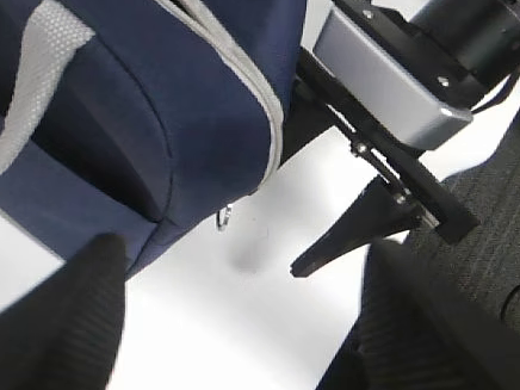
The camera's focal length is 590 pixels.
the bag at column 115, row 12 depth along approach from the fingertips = 99 millimeters
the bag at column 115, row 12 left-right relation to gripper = left
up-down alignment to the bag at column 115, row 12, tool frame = 45 millimeters up
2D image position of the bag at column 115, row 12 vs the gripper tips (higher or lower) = higher
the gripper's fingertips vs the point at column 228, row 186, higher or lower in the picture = lower
